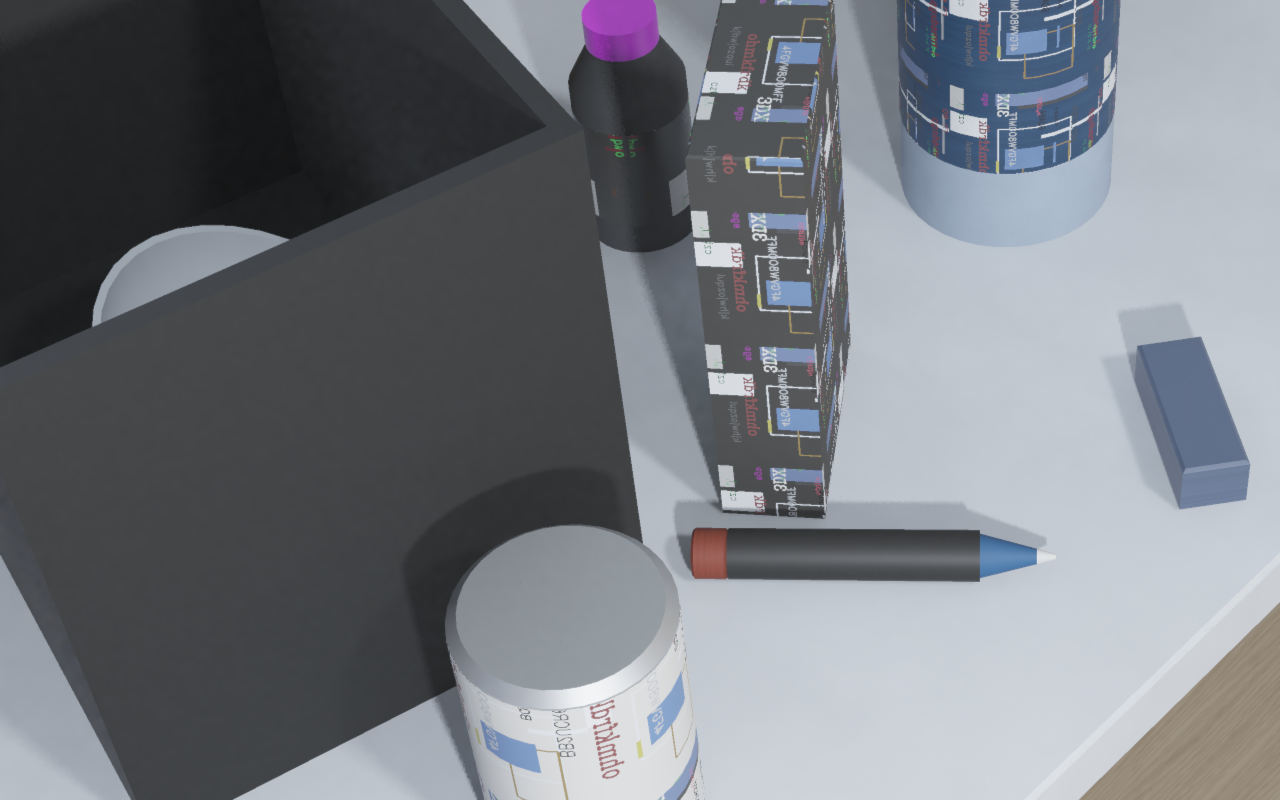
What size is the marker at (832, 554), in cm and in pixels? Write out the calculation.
Physical size ≈ 13.2 cm
Edges: (691, 553), (1055, 556)
Size in pixels = √((1055 − 691)² + (556 − 553)²) = 364 px
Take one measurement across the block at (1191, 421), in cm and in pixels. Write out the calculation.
Physical size ≈ 2.8 cm
Edges: (1154, 435), (1228, 409)
Size in pixels = √((1228 − 1154)² + (435 − 409)²) = 78 px
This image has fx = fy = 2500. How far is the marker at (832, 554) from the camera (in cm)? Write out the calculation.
Depth = focal length × physical size / size in pixels = 2500 × 13.2 / 364 = 90.7 cm
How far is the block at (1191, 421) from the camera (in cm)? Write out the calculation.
Depth = focal length × physical size / size in pixels = 2500 × 2.8 / 78 = 89.7 cm
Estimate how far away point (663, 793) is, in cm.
80.8
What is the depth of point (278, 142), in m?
1.089
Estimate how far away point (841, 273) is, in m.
0.953
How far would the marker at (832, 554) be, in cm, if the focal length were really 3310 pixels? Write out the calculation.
Depth = focal length × physical size / size in pixels = 3310 × 13.2 / 364 = 120.0 cm
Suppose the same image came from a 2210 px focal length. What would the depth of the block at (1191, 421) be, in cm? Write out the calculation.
Depth = focal length × physical size / size in pixels = 2210 × 2.8 / 78 = 79.3 cm
